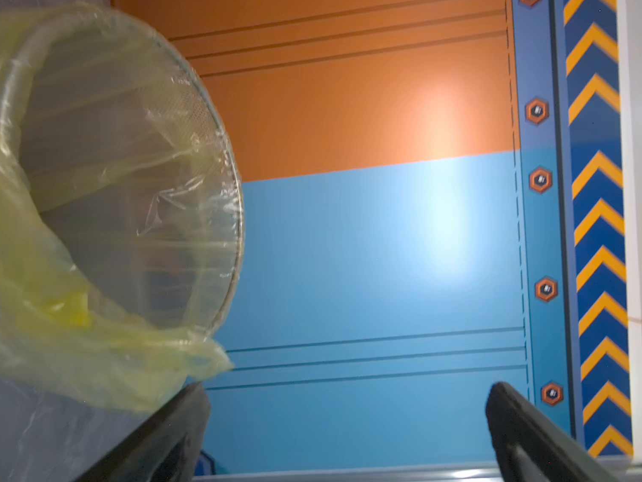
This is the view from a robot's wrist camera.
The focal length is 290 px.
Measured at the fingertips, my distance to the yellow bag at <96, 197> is 386mm.
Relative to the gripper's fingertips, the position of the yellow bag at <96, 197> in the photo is higher.
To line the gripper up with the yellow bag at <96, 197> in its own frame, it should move 294mm left and 24mm down.
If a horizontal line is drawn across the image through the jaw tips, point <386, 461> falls below it.
